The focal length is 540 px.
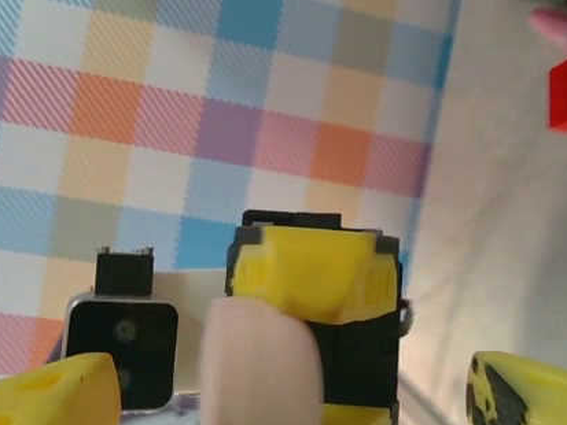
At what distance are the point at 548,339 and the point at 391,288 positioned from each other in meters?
0.404

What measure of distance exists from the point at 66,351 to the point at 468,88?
2.130ft

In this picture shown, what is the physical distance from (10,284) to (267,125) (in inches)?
16.72

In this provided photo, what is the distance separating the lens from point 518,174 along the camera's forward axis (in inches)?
23.20

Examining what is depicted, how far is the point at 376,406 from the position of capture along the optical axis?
0.672ft

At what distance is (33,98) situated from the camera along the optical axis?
0.725 m

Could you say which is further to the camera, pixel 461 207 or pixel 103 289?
pixel 461 207

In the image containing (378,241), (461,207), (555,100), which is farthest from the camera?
(461,207)

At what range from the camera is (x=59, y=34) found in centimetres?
72.1

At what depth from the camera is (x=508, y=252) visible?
1.926 ft

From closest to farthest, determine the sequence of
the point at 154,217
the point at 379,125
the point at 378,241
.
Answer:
the point at 378,241
the point at 154,217
the point at 379,125

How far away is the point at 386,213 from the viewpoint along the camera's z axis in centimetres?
85.0

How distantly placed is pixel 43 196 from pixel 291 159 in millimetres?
356

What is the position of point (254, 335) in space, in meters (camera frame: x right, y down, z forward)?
(-0.007, 0.028, 0.125)

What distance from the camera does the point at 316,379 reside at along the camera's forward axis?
0.408 ft

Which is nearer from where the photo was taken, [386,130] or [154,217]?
[154,217]

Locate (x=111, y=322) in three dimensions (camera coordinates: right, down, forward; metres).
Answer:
(-0.064, 0.041, 0.203)

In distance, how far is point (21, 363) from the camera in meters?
0.771

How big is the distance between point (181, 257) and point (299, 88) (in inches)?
11.98

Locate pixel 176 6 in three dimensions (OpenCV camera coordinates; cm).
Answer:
(-15.2, -29.3, 74.6)

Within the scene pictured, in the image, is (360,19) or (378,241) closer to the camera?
(378,241)

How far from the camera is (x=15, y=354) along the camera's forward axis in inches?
30.22

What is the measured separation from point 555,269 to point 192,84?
520 millimetres
